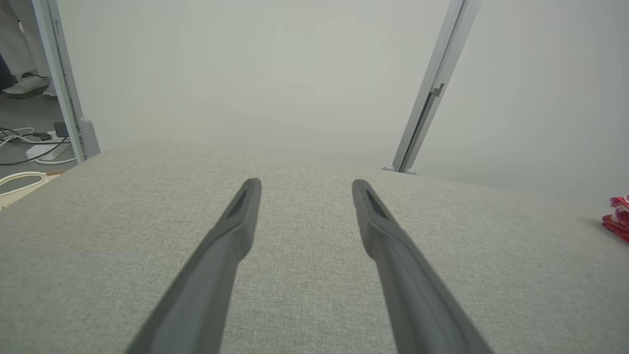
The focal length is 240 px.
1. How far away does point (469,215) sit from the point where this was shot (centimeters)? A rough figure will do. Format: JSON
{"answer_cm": 34}
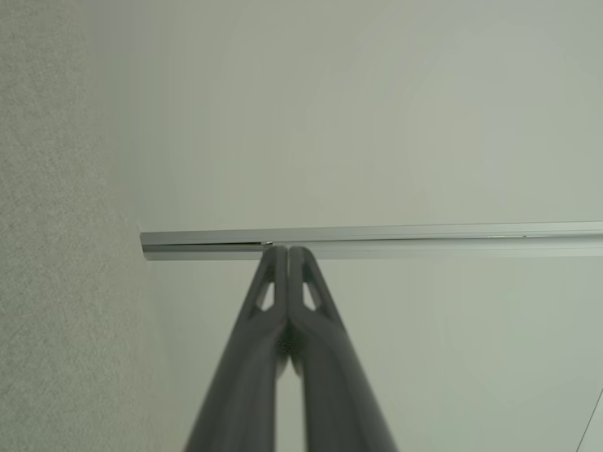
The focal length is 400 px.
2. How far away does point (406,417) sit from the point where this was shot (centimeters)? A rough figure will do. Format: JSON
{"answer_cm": 87}
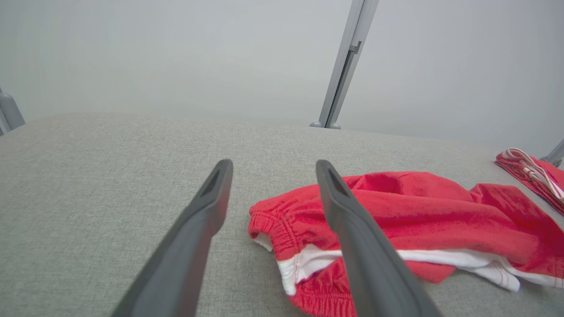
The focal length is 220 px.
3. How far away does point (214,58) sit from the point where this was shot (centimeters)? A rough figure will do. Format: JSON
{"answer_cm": 61}
